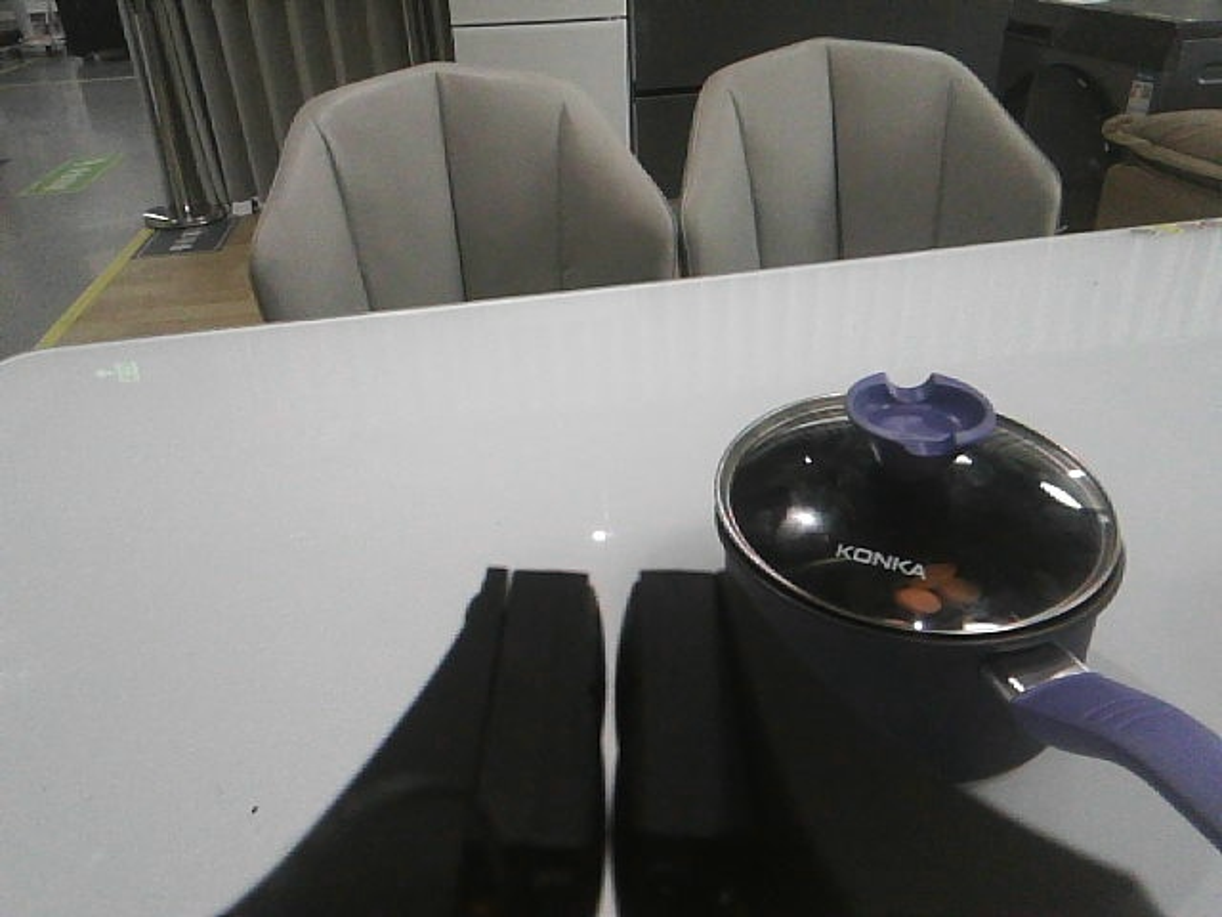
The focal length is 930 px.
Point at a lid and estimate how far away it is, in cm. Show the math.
Location: (888, 505)
Edges: (716, 504), (1110, 504)
Span in the image = 1110 − 716 = 394 px
Actual span ≈ 17.0 cm
Distance = focal length × actual span / span in the image = 930 × 17.0 / 394 = 40.1 cm
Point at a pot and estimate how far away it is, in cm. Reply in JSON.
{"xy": [930, 553], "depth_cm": 37.7}
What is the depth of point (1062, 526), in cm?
40.0
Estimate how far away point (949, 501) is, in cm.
40.0
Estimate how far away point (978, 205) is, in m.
1.191
